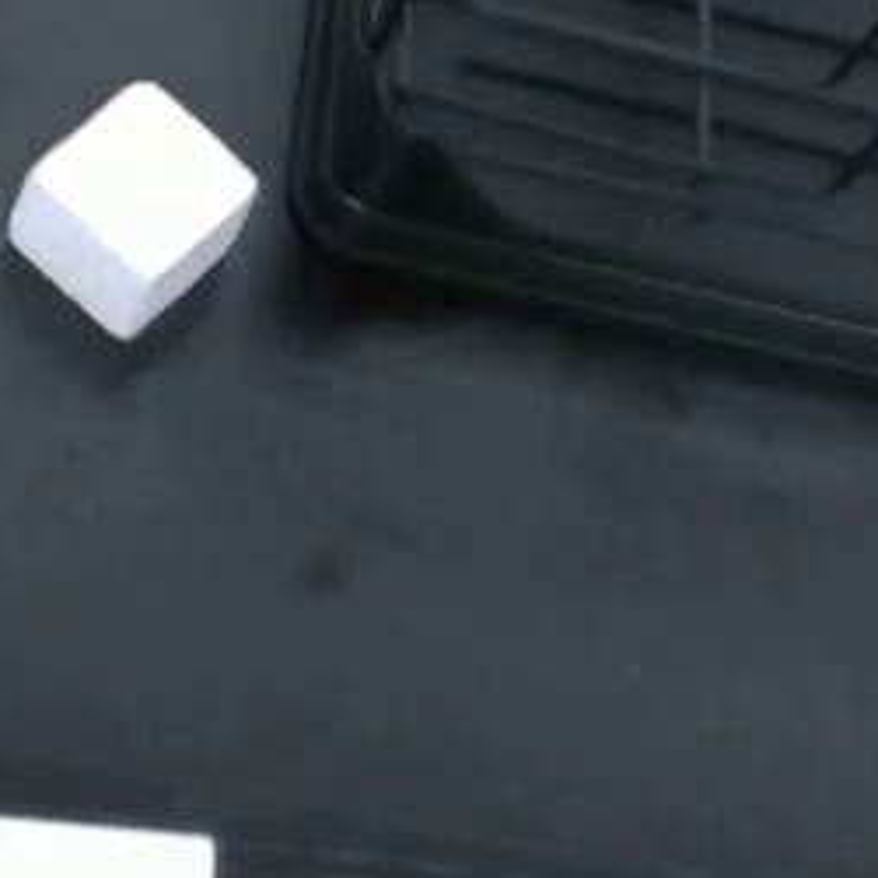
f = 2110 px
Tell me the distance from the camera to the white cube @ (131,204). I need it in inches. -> I'd estimate 16.5 in.
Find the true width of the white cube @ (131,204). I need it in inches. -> Roughly 1.7 in.
